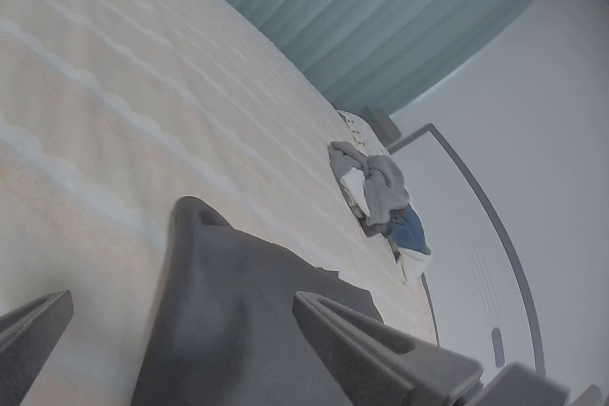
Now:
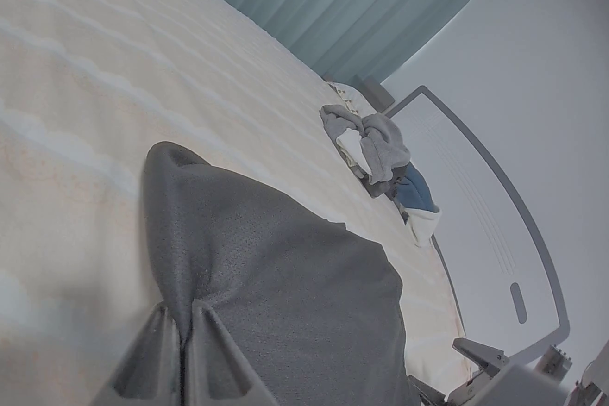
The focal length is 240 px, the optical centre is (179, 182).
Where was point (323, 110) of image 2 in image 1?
[332, 146]
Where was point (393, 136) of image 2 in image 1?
[395, 180]
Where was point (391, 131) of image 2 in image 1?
[394, 175]
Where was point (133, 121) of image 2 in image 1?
[161, 170]
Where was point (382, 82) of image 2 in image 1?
[391, 115]
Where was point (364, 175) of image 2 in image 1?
[362, 215]
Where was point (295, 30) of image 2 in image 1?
[312, 54]
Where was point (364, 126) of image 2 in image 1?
[368, 166]
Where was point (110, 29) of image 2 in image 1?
[142, 60]
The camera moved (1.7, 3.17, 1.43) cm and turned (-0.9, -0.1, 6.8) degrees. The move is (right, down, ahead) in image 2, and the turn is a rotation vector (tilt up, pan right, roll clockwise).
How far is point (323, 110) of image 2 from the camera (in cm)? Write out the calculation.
Match in image 1: (332, 146)
Lens distortion: too large to triangulate
Estimated depth ~ 50.7 cm
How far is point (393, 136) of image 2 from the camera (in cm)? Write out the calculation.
Match in image 1: (395, 180)
Lens distortion: too large to triangulate
Estimated depth ~ 40.3 cm
